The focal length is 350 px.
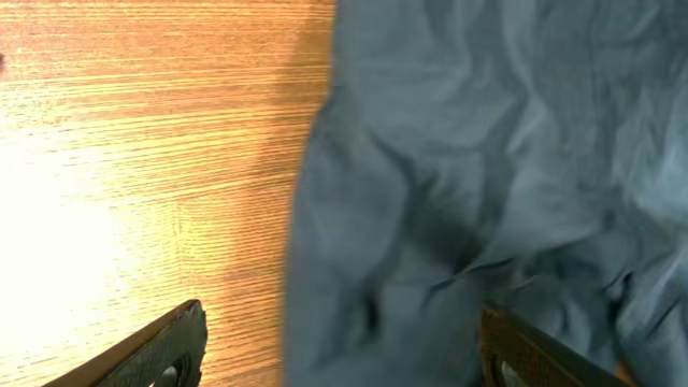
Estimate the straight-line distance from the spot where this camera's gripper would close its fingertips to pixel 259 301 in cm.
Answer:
12.3

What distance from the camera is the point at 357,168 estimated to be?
0.224 m

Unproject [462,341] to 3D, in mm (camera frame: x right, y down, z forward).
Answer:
(79, 99, 233)

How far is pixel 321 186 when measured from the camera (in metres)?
0.219

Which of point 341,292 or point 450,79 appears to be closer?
point 341,292

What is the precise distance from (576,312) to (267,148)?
0.819 ft

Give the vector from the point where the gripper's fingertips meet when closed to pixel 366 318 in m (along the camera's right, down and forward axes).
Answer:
(0.014, 0.045, 0.126)

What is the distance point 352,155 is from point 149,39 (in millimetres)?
134

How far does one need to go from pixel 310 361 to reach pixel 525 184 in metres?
0.194

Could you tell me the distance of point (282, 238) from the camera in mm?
210

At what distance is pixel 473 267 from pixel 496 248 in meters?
0.022

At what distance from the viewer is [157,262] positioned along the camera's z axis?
0.189 meters

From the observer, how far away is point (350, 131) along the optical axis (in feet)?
0.729

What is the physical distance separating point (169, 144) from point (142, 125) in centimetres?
1.7

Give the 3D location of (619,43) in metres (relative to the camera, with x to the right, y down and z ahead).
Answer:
(0.239, -0.131, 0.300)

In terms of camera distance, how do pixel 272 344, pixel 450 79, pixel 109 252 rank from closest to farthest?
1. pixel 109 252
2. pixel 272 344
3. pixel 450 79

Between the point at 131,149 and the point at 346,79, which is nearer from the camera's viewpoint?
the point at 131,149

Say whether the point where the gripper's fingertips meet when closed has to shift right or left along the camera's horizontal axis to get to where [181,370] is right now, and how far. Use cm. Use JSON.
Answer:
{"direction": "left", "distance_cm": 3.8}

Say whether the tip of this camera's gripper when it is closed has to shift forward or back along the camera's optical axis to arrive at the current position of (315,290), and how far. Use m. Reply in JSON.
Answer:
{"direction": "forward", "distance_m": 0.118}

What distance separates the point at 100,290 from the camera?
0.591ft

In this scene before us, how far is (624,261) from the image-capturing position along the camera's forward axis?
268mm

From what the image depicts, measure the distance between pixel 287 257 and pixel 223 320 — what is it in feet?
0.165

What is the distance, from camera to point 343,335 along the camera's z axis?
0.217 m

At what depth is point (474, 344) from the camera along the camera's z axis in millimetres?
234

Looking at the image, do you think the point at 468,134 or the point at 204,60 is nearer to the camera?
the point at 204,60

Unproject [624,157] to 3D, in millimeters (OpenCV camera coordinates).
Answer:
(232, -30, 286)

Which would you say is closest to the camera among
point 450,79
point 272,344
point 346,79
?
point 272,344
